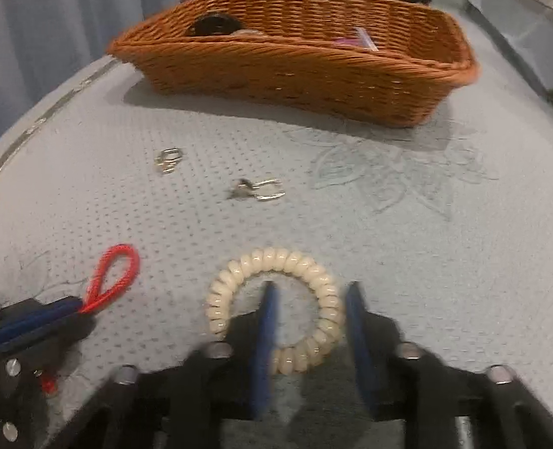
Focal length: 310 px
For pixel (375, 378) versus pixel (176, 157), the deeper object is pixel (176, 157).
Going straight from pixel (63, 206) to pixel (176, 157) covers 8.8 cm.
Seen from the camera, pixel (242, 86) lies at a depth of 21.2 cm.
